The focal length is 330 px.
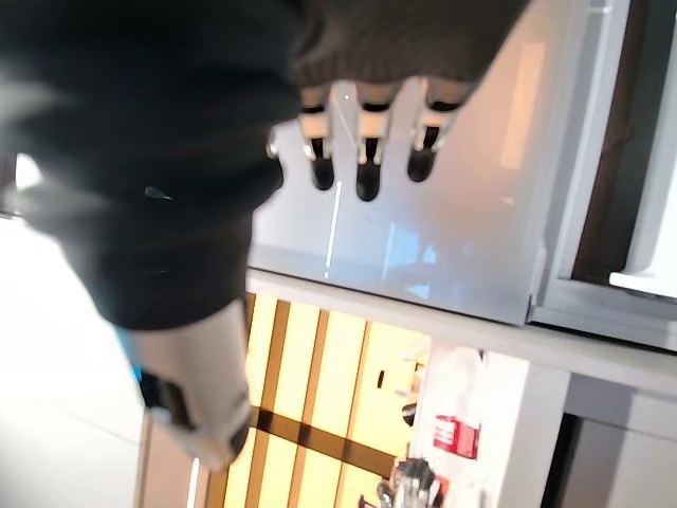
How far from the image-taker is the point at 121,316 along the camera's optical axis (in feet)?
0.22

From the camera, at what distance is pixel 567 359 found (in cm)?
34.0

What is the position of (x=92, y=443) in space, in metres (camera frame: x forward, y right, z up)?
(0.891, -0.613, -0.461)

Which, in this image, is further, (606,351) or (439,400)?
(439,400)

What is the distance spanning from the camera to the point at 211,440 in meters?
0.09

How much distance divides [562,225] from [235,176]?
53.8cm

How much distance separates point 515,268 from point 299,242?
290 millimetres

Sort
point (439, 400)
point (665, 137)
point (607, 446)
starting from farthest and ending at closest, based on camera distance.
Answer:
point (439, 400) > point (665, 137) > point (607, 446)

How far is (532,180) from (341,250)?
261mm

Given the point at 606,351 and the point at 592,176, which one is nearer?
the point at 606,351

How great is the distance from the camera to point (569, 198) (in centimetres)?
46.6

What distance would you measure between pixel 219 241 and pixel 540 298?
0.52m

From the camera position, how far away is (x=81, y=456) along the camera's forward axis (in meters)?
0.90

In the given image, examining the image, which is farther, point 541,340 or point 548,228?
point 548,228

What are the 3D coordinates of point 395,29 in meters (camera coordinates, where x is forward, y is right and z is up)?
(0.069, 0.015, 0.050)

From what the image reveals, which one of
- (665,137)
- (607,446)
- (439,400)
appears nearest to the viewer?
(607,446)

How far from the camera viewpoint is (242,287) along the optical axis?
0.248 feet

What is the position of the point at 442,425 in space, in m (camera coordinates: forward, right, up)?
(0.609, 0.218, -0.282)

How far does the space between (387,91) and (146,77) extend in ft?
0.33

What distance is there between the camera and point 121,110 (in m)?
0.05

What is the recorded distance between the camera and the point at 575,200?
0.47 m

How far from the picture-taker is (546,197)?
0.42 meters

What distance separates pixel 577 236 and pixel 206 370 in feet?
1.86
